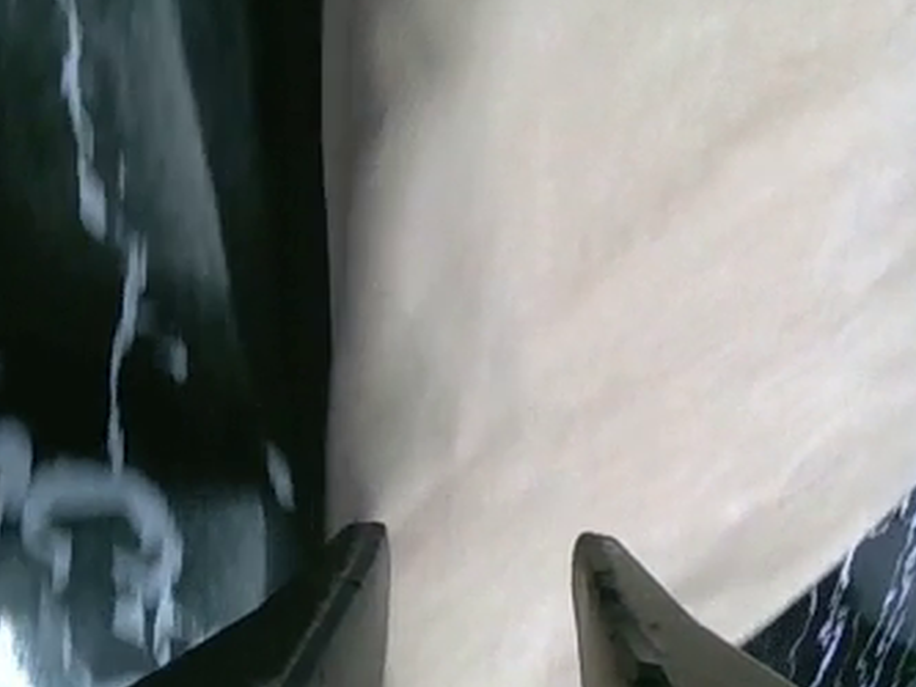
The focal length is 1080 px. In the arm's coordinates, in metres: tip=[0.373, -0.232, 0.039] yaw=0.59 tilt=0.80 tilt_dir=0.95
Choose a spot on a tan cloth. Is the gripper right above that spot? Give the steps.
Tan cloth: at (700, 119)
Going straight down, the gripper lands at: (396, 495)
Gap right in the image ≈ 0.064 m
Gap up in the image ≈ 0.044 m
Image right, in the arm's axes = (cos(yaw), sin(yaw)) = (cos(0.59), sin(0.59)) = (0.831, 0.556)
Image up, in the arm's axes = (-sin(yaw), cos(yaw)) = (-0.556, 0.831)
Move = gap right * image right + gap up * image up = 0.064 * (0.831, 0.556) + 0.044 * (-0.556, 0.831) = (0.029, 0.072) m
Goal = tip + move = (0.373, -0.232) + (0.029, 0.072) = (0.402, -0.160) m
Distance to move = sqrt(0.029^2 + 0.072^2) = 0.078 m
Lined up (within 0.02 m)? 0.078 >= 0.02, so no
